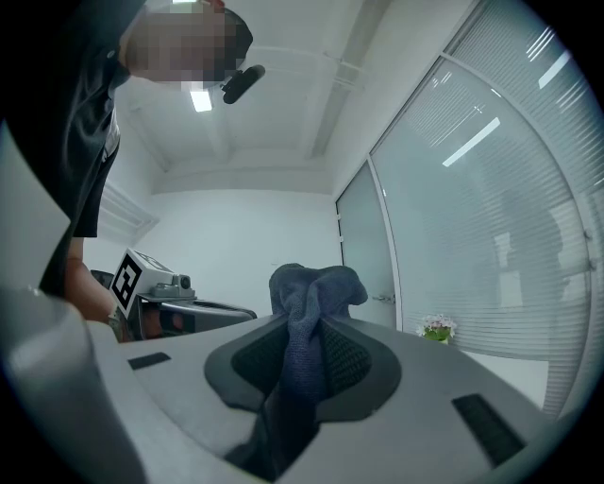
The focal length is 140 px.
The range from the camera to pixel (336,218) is 80.0 in.
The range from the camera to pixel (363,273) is 55.1 in.
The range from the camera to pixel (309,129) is 74.1 in.
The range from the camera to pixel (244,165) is 84.1 in.
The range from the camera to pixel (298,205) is 79.0 in.
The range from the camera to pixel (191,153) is 76.7 in.
